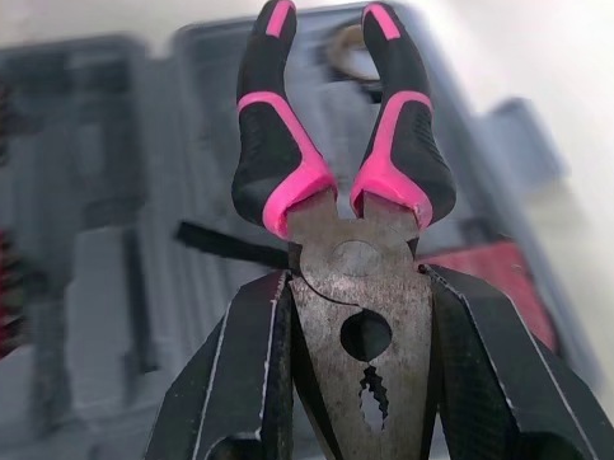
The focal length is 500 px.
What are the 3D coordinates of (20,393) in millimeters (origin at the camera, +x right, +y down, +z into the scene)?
(-92, 52, 155)

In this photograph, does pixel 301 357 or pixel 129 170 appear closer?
pixel 301 357

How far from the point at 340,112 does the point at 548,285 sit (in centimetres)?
11.1

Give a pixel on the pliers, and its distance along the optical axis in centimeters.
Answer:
(361,266), 8.8 centimeters

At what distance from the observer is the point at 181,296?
0.559 ft

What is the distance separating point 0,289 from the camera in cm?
17.0

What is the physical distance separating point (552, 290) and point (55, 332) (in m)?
0.176

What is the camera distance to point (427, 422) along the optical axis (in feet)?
0.251

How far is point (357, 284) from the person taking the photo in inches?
3.38

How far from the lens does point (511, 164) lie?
206 mm

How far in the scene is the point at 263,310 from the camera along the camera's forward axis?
0.242ft

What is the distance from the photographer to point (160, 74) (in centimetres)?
21.7

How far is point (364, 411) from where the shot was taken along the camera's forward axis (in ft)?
0.257

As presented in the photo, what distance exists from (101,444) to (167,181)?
0.097 metres

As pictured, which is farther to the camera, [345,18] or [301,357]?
[345,18]

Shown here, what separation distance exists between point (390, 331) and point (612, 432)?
0.113 ft

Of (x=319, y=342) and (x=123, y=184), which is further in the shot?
(x=123, y=184)

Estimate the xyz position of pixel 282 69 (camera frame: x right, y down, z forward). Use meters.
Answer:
(-0.006, -0.038, 0.119)
